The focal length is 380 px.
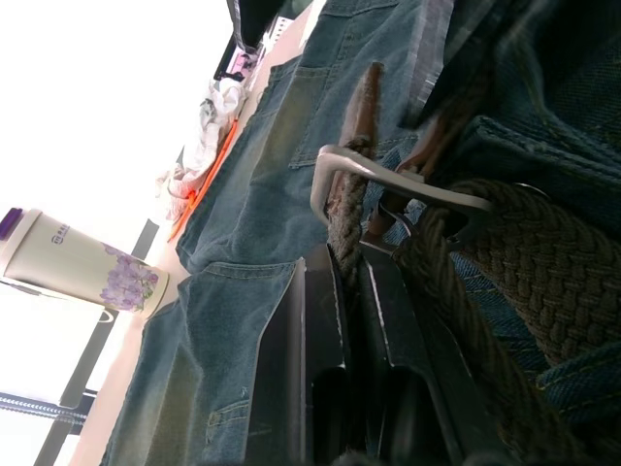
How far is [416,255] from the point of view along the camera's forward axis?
0.267 ft

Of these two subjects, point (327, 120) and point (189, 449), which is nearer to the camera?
point (189, 449)

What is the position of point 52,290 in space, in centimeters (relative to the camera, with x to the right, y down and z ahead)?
(-29.6, 6.6, 43.5)

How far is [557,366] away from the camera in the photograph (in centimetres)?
7.9

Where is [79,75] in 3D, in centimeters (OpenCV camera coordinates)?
(-49.0, -33.5, 80.0)

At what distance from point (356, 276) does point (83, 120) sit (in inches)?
34.75

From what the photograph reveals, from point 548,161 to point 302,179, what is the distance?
207 mm

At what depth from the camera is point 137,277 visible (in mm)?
467

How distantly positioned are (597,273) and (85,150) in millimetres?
877

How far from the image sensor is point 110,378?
0.533 metres

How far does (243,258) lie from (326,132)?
115mm

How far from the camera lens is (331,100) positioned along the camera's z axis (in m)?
0.307

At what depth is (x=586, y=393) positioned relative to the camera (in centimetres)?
7.3

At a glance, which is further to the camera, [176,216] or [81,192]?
[81,192]

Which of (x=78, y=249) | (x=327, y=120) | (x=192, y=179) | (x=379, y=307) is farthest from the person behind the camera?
(x=192, y=179)

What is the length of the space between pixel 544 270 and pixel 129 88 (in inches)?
37.07

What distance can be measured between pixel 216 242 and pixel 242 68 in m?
0.589

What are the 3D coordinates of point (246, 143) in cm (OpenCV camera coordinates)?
(-7.9, -11.2, 47.4)

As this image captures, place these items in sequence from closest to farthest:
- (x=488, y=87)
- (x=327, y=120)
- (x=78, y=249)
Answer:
(x=488, y=87) → (x=327, y=120) → (x=78, y=249)

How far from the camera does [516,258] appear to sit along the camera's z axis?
0.088 meters

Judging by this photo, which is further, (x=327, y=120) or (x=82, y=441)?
(x=82, y=441)

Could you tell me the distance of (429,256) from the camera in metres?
0.081

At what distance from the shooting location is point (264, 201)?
0.309 metres
